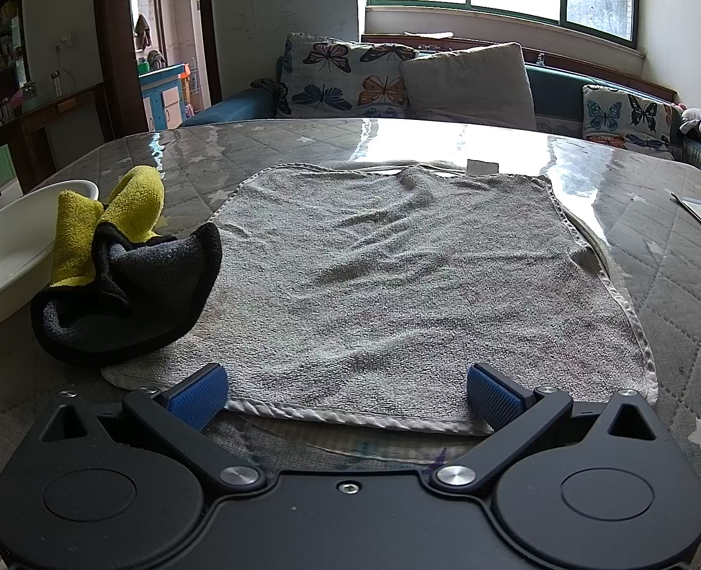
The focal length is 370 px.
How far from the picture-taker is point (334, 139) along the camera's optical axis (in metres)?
0.43

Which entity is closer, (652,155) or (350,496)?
(350,496)

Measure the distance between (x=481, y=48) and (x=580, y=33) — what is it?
128.5 centimetres

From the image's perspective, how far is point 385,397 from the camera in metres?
0.15

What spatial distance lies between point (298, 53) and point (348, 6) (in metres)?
0.41

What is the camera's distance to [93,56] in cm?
158.3

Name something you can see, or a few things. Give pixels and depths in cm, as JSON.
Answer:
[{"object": "flat grey towel", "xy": [388, 285], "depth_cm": 20.6}, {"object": "yellow-and-black cloth", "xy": [121, 275], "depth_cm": 15.8}]

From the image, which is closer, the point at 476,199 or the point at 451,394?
the point at 451,394

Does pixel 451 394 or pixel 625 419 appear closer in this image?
pixel 625 419

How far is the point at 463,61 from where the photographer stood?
4.458ft

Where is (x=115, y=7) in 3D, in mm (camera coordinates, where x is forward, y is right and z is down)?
(1477, -1501, -1752)

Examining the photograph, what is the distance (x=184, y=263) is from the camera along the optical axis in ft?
0.51

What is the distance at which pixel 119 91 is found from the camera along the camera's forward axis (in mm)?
1796

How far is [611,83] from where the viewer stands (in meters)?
1.49

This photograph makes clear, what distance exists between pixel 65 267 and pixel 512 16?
279.7 centimetres

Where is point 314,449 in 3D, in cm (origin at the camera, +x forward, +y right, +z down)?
(13.0, -1.3, 6.2)

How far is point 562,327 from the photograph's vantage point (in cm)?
17.3

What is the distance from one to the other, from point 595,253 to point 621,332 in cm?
8.8
